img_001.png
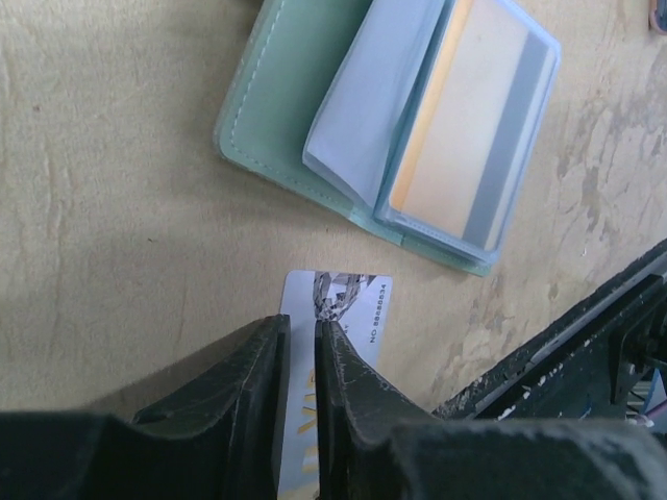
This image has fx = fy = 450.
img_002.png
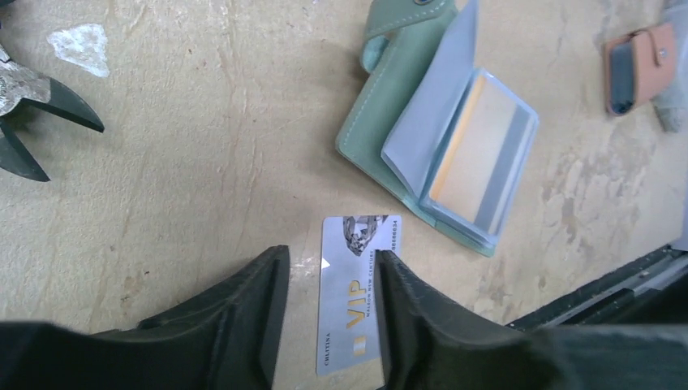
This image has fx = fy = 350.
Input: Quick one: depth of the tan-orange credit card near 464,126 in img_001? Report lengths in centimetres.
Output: 16.7 cm
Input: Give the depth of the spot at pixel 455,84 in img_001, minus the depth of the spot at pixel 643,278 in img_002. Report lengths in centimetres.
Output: -31.8 cm
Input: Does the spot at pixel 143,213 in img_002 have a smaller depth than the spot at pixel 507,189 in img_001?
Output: yes
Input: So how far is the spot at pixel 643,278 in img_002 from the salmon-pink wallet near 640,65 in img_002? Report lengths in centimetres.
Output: 30.8 cm
